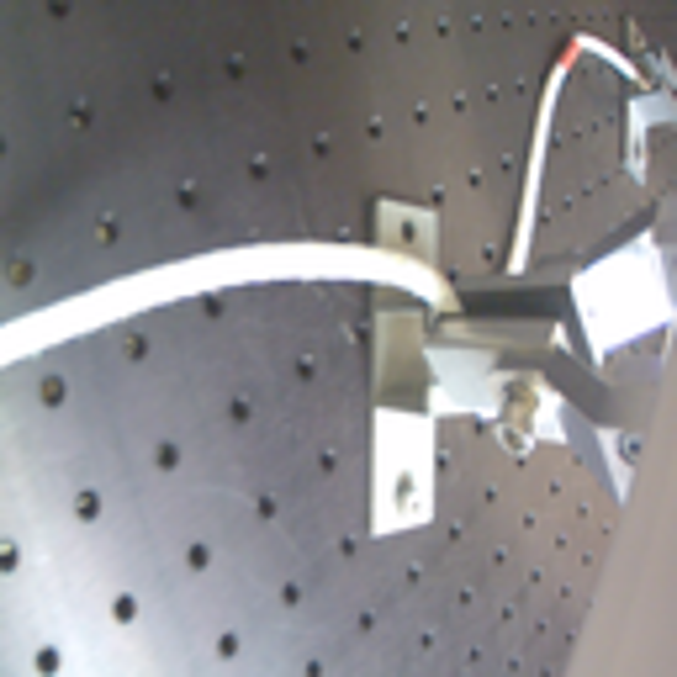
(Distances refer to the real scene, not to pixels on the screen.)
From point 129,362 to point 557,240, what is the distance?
8.06 inches

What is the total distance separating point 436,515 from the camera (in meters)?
0.202

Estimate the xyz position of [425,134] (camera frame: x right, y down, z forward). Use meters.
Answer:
(0.034, -0.056, 0.200)

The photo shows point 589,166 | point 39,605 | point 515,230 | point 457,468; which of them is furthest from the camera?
point 589,166

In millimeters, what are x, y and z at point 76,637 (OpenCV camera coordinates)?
(-66, 58, 126)

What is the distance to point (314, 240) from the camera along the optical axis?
17.0cm

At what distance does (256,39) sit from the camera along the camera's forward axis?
0.158m

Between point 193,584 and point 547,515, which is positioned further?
point 547,515

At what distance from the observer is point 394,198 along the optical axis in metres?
0.190

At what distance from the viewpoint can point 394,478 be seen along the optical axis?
18.5 cm

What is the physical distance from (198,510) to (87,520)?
0.031m

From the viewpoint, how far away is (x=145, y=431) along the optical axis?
0.138 m

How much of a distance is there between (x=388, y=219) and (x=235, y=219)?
5.5 cm

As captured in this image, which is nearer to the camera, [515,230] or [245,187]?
[245,187]

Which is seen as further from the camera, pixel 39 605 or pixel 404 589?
pixel 404 589

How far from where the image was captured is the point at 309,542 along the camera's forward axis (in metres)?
0.169

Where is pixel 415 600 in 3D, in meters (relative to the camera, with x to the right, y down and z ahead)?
(0.030, 0.073, 0.196)

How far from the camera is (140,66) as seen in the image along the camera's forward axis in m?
0.137

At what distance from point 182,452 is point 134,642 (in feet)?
0.137

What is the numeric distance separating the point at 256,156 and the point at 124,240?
44 millimetres

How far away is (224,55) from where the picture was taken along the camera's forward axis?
152mm

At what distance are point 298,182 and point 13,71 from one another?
86 millimetres

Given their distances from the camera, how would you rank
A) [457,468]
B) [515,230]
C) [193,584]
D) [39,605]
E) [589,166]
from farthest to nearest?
[589,166] → [515,230] → [457,468] → [193,584] → [39,605]
